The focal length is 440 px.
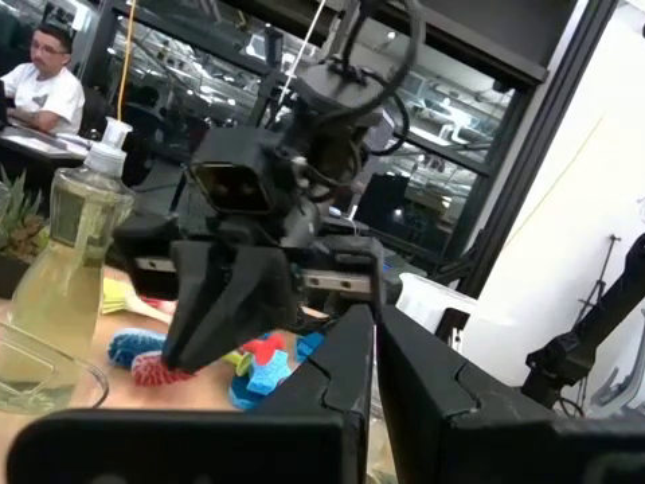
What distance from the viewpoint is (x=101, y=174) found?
12.08 inches

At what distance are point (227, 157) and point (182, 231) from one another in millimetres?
65

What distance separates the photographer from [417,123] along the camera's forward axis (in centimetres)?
300.5

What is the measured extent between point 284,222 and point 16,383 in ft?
0.823

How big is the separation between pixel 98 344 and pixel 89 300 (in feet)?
0.655

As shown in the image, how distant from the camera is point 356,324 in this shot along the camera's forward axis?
0.093 meters

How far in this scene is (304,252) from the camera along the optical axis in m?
0.268

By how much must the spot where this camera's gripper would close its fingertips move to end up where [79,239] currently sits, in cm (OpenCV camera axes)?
(-18.1, -2.2, 19.5)

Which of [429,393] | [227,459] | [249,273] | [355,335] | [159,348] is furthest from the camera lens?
[159,348]

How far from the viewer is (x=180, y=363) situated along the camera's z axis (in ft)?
0.760

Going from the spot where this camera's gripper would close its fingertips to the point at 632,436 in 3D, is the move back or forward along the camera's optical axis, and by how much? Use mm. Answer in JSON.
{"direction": "back", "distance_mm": 73}

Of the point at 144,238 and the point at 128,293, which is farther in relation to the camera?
the point at 128,293

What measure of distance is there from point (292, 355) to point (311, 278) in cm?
44.0

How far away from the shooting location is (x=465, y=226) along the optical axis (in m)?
3.155

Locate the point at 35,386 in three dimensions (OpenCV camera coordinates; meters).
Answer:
(-0.224, 0.113, 0.334)

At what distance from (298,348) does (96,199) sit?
44.8 centimetres

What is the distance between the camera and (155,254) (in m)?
0.294

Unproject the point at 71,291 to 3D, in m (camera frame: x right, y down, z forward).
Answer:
(-0.183, 0.036, 0.315)

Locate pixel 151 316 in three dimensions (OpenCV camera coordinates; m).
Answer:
(-0.240, 0.105, 0.606)

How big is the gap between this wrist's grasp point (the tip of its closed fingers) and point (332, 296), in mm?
170

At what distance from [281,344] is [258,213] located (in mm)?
395

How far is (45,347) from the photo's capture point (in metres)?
0.323

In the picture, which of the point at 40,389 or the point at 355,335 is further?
the point at 40,389

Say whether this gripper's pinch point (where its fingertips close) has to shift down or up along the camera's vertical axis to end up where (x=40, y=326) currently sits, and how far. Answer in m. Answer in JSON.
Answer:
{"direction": "down", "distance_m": 0.042}

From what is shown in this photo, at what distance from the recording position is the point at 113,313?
1.886ft

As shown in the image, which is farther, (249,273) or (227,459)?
(249,273)

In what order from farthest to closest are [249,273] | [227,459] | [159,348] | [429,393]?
[159,348] → [249,273] → [429,393] → [227,459]
